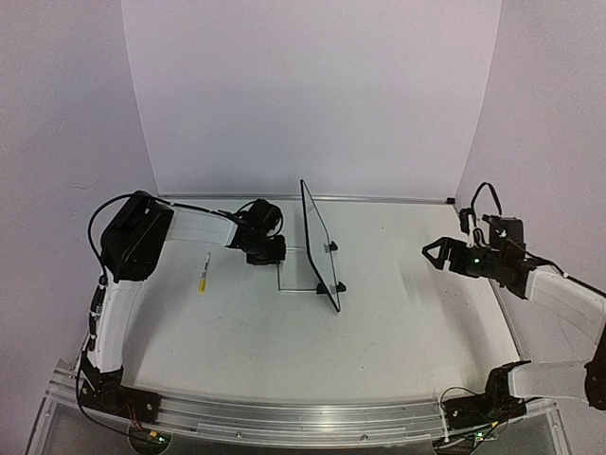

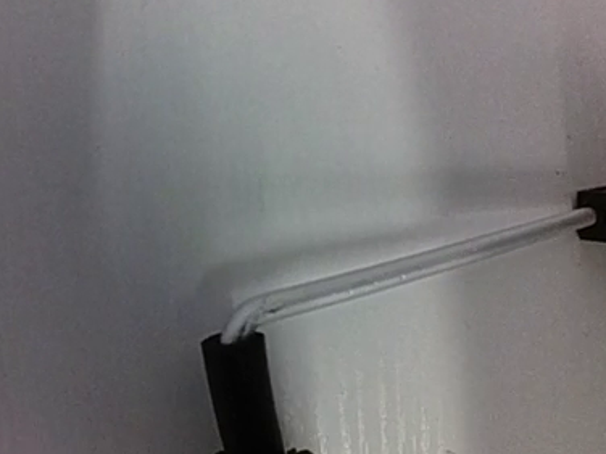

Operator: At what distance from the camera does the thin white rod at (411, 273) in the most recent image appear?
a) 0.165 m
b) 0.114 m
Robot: b
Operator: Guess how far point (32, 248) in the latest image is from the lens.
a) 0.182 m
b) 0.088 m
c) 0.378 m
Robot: b
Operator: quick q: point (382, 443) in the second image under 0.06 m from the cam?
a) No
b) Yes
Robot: a
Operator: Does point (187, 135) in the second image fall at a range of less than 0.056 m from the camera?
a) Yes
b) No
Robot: b
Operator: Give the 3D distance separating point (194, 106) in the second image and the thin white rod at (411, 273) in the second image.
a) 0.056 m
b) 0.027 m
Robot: a
